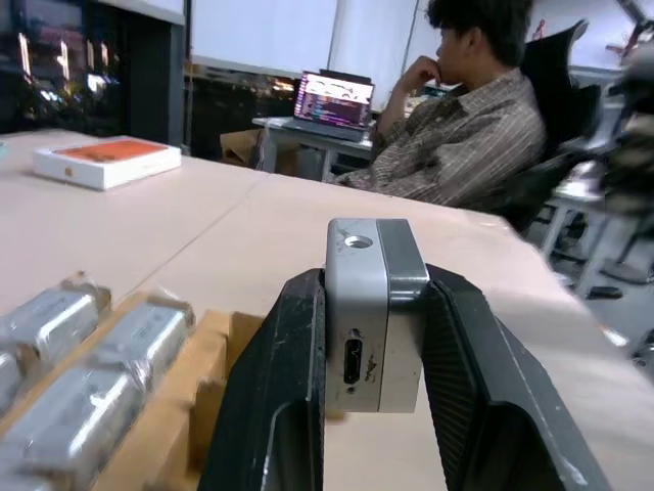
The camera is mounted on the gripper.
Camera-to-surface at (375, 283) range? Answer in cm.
Looks like 8.3 cm.
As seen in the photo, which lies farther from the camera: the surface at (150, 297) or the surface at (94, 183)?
Farther: the surface at (94, 183)
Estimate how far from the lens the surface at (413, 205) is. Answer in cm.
About 65.7 cm from the camera.
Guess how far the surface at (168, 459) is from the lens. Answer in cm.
It's roughly 13.9 cm from the lens.
